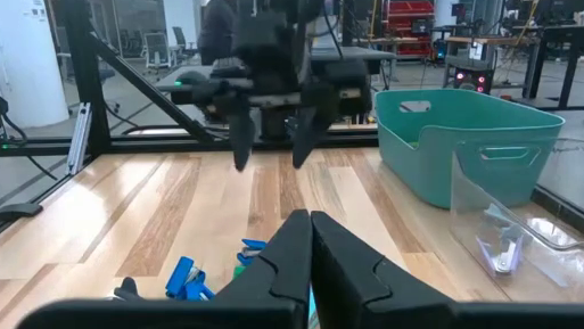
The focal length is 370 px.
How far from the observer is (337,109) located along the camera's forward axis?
37.2 centimetres

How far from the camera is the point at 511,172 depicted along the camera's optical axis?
1.596ft

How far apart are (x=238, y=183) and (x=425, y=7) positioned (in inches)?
184.37

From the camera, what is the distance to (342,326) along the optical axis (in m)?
0.072

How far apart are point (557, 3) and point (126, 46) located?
4494mm

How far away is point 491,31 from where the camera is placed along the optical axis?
14.853 feet

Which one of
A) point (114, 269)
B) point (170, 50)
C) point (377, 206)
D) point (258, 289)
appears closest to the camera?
point (258, 289)

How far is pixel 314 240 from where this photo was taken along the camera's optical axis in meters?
0.088

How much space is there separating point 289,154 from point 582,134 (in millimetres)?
4147

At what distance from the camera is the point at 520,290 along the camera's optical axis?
0.359 metres

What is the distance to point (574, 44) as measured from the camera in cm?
405.5

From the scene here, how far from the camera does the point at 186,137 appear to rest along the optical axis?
0.789 m

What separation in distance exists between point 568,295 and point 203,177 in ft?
1.639

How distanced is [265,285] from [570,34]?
5096 millimetres

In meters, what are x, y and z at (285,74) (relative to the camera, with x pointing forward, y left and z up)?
(0.366, 0.007, 0.088)

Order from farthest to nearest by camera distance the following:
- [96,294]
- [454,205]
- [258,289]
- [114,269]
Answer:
[454,205]
[114,269]
[96,294]
[258,289]

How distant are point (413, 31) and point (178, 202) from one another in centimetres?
469.6

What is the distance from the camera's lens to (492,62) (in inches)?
171.20

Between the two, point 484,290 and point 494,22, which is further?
point 494,22

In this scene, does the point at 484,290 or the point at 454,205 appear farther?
the point at 454,205

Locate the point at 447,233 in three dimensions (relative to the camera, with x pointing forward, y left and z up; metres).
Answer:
(0.456, -0.186, -0.083)

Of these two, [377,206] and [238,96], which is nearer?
[238,96]

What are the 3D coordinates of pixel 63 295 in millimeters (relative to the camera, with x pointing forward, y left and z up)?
(347, 222, -127)
